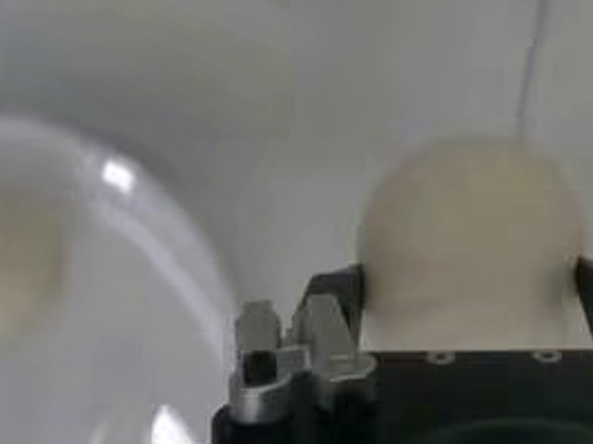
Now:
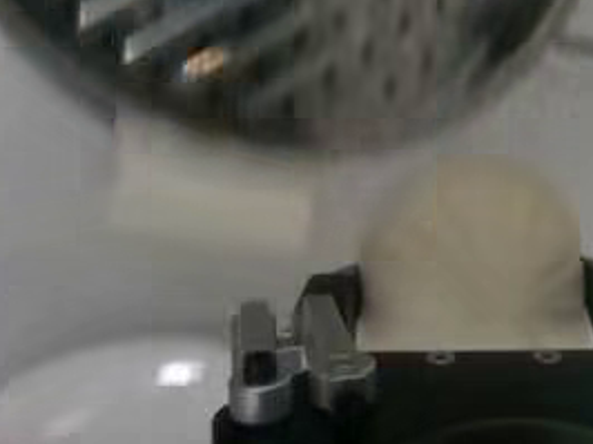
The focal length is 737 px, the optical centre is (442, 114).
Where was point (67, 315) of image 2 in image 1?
out of view
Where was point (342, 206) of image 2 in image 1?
[239, 37]
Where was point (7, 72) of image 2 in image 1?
out of view
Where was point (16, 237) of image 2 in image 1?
out of view
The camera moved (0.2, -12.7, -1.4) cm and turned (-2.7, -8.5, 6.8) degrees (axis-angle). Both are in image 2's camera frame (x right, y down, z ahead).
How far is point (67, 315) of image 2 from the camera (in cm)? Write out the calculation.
In image 1: out of view, so can't triangulate
Depth: about 44.7 cm
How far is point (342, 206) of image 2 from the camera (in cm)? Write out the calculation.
In image 1: (239, 37)
Lens distortion: small
Without the rotation = (239, 37) rotated by (2.7, 8.5, -6.8) degrees = (342, 22)
Disparity in y = 22 - 206 = -184 px
Pixels from centre = 22 - 114 = -92 px
Depth = (focal length * move down - pixels from centre * move ahead) / disparity = (737 * (-12.7) - (-92) * (-1.4)) / (-184) = (-9359.9 - 128.8) / (-184) = -9488.7 / (-184) = 51.6 cm
